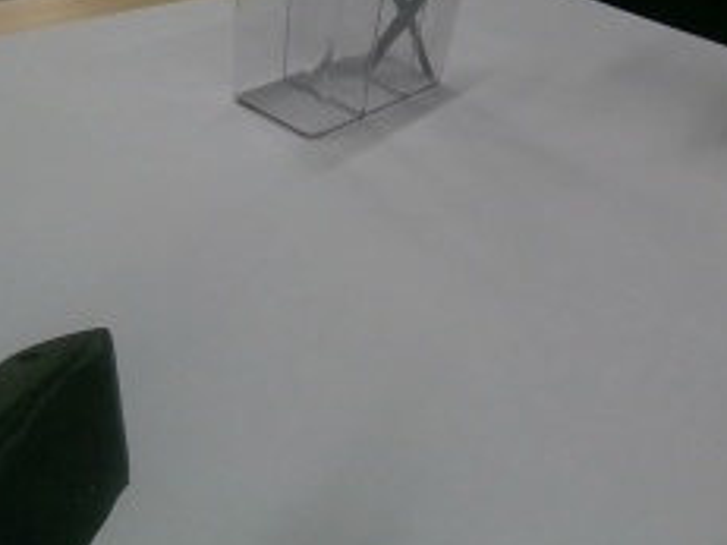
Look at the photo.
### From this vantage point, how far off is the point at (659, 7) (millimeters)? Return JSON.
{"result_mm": 785}

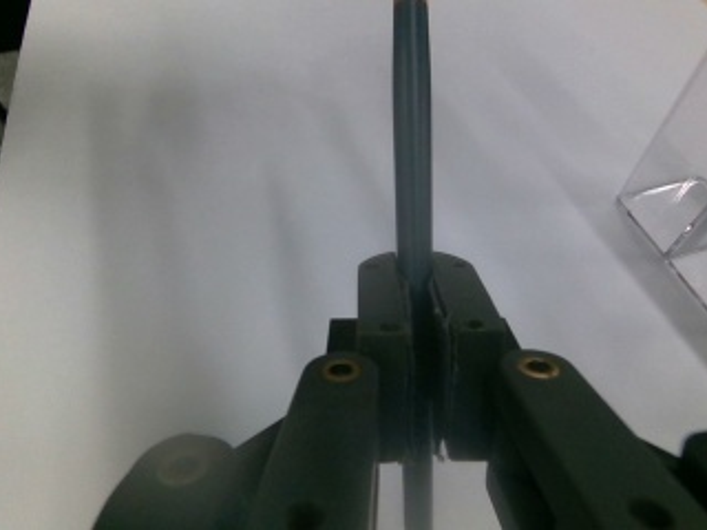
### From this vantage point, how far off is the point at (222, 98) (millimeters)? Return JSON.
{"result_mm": 302}

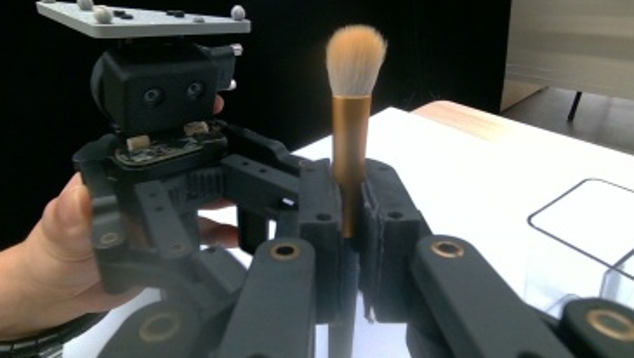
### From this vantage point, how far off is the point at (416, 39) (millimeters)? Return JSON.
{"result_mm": 1409}

